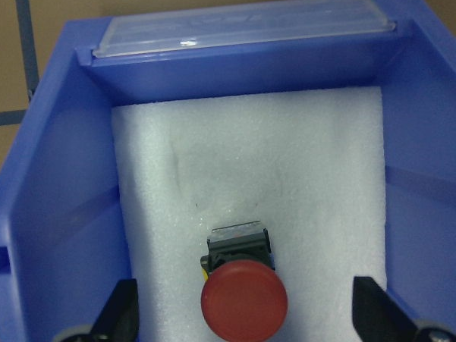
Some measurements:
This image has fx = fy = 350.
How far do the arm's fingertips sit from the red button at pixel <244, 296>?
about 8 mm
